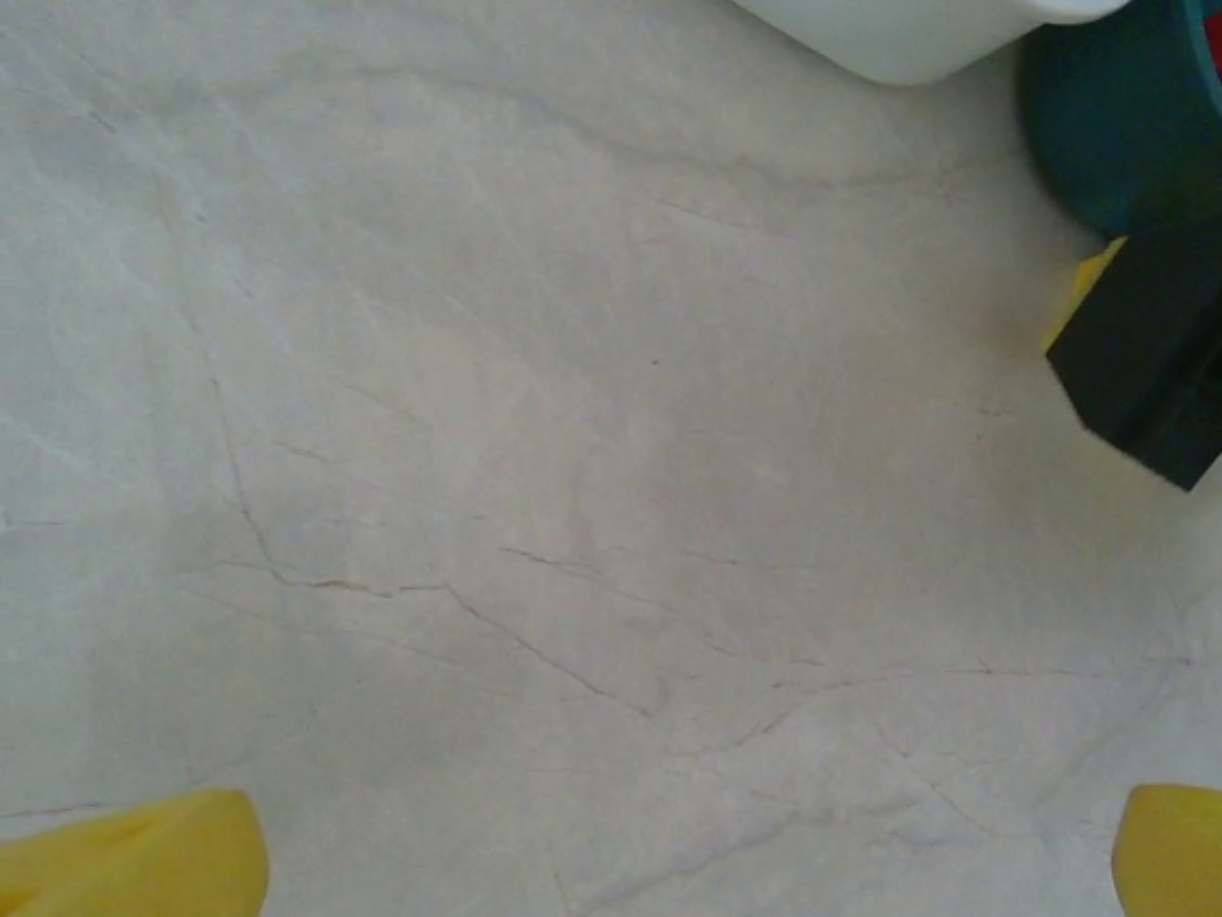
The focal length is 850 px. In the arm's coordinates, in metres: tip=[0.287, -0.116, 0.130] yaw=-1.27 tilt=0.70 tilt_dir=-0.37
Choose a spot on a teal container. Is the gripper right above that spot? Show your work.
Teal container: at (1138, 139)
Spot straight below the gripper: (453, 705)
Gap right in the image ≈ 0.178 m
Gap up in the image ≈ 0.150 m
Image right, in the arm's axes = (cos(yaw), sin(yaw)) = (cos(-1.27), sin(-1.27)) = (0.296, -0.955)
Image up, in the arm's axes = (-sin(yaw), cos(yaw)) = (0.955, 0.296)
Move = gap right × image right + gap up × image up = 0.178 × (0.296, -0.955) + 0.150 × (0.955, 0.296) = (0.196, -0.126) m
Goal = tip + move = (0.287, -0.116) + (0.196, -0.126) = (0.483, -0.242) m
Distance to move = √(0.196² + (-0.126)²) = 0.233 m
Lined up (within 0.02 m)? 0.233 ≥ 0.02, so no
